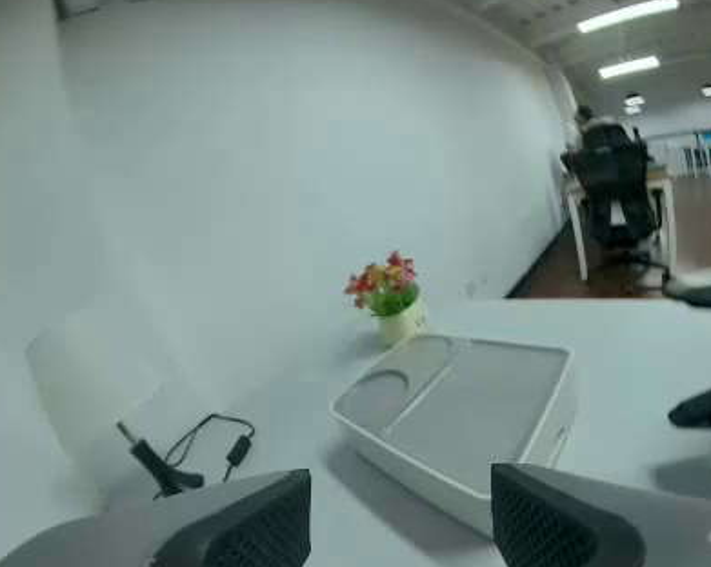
[INFO] camera range to the tray @ <460, 404>: 25 cm
[INFO] lens-to-spot at pixel <366, 119> distance: 125 cm
[INFO] the spot at pixel <515, 206> depth from viewpoint: 208 cm
